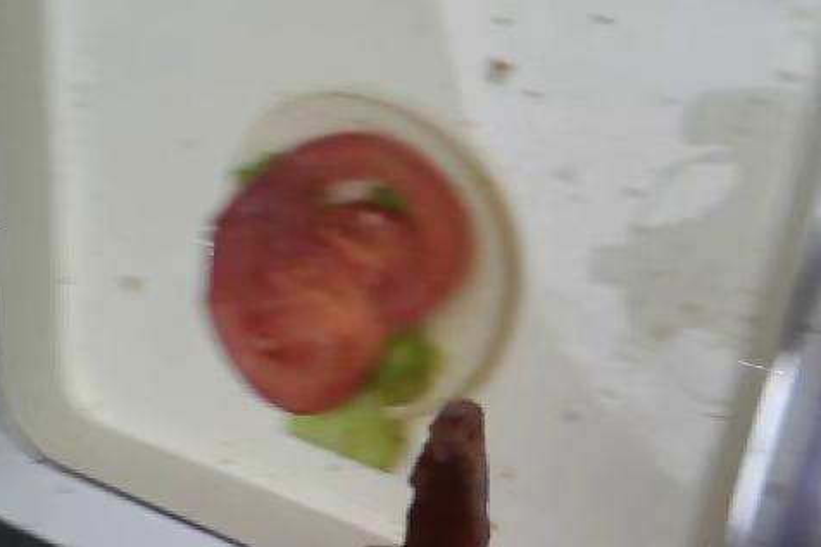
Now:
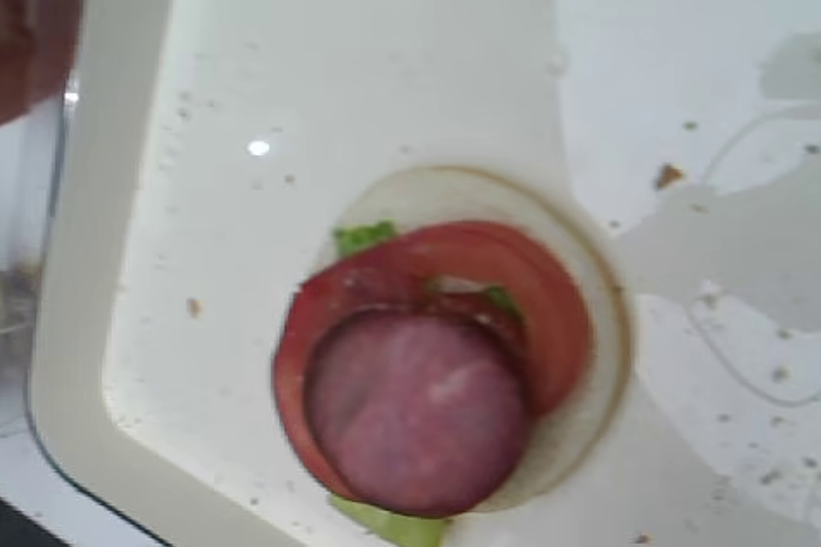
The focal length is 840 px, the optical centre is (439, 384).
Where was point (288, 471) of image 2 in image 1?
[244, 424]
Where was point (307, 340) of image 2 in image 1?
[239, 271]
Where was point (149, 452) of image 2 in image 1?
[115, 435]
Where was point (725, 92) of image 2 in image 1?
out of view
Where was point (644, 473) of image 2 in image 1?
[556, 351]
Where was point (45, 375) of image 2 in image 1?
[10, 366]
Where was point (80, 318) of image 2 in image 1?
[38, 309]
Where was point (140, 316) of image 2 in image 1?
[94, 303]
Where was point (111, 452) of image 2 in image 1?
[78, 437]
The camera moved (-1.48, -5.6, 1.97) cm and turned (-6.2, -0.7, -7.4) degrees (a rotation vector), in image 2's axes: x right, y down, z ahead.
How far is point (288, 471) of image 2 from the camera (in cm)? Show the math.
In image 1: (244, 424)
Lens distortion: small
Without the rotation = (244, 424) rotated by (6.2, 0.7, 7.4) degrees = (257, 308)
Parallax in y = 308 - 471 = -163 px
Pixels from centre = 308 - 384 = -76 px
Depth = (focal length · move down - pixels from centre · move ahead) / parallax = (840 · (-5.6) - (-76) · 1.97) / (-163) = (-4704 - (-149.72)) / (-163) = -4554.28 / (-163) = 27.9 cm
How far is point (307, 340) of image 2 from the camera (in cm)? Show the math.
In image 1: (239, 271)
Lens distortion: small
Without the rotation = (239, 271) rotated by (6.2, 0.7, 7.4) degrees = (268, 152)
Parallax in y = 152 - 340 = -188 px
Pixels from centre = 152 - 384 = -232 px
Depth = (focal length · move down - pixels from centre · move ahead) / parallax = (840 · (-5.6) - (-232) · 1.97) / (-188) = (-4704 - (-457.04)) / (-188) = -4246.96 / (-188) = 22.6 cm
